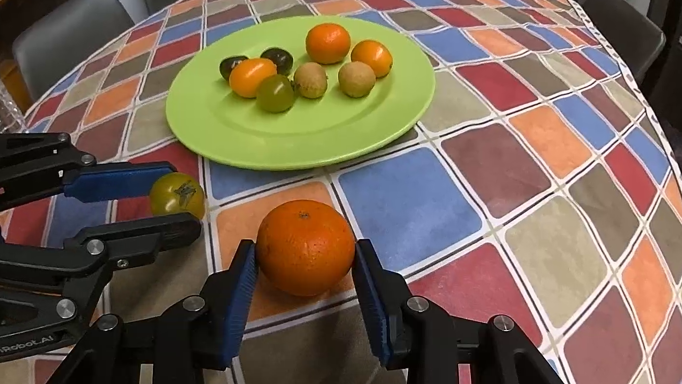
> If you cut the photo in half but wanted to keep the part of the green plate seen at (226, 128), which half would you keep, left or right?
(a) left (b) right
a
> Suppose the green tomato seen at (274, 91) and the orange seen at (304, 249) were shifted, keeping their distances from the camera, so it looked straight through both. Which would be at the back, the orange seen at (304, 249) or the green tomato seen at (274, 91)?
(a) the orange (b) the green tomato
b
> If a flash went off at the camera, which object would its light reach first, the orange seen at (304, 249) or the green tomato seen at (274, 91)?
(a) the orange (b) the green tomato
a
